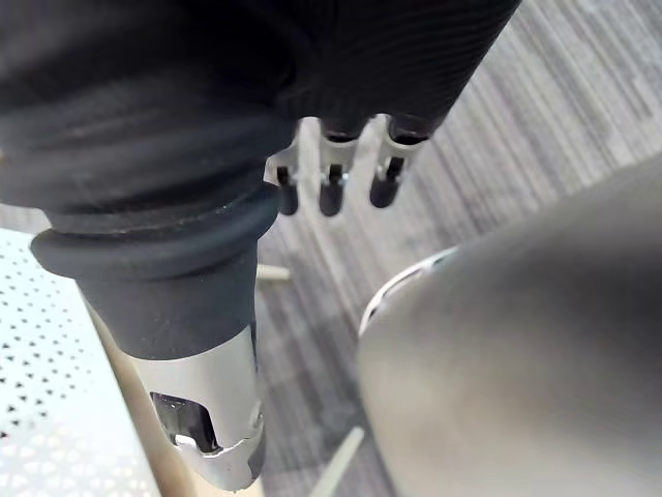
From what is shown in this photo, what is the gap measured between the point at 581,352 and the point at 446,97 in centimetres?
10.7

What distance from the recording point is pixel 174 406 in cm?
6.8

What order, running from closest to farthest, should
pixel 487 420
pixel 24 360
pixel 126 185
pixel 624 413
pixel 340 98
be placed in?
pixel 126 185, pixel 340 98, pixel 624 413, pixel 487 420, pixel 24 360

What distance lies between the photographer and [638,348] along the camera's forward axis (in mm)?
104

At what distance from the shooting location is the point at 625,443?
0.103 metres

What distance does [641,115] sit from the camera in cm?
49.4

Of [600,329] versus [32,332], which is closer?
[600,329]

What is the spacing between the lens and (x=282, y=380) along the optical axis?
0.659m

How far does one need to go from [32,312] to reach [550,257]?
0.347m

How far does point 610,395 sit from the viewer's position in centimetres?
10.7

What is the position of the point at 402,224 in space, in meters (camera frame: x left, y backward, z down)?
(-0.155, -0.600, -0.067)

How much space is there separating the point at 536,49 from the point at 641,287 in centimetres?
63.5

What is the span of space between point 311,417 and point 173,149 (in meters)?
0.676

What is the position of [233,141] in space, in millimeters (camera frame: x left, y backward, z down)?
(13, -48, -18)

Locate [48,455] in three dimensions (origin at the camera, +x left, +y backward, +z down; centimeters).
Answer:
(18.4, -20.7, 13.2)

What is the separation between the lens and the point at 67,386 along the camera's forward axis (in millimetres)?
239

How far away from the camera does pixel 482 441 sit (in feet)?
0.452

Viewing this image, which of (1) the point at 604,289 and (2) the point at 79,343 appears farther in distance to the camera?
(2) the point at 79,343

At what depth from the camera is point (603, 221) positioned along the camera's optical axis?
13.2 centimetres

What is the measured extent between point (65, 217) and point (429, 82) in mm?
74

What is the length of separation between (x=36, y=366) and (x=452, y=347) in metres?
0.286

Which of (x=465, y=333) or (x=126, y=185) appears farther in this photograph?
(x=465, y=333)

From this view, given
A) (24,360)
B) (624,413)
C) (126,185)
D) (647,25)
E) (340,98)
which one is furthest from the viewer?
(647,25)
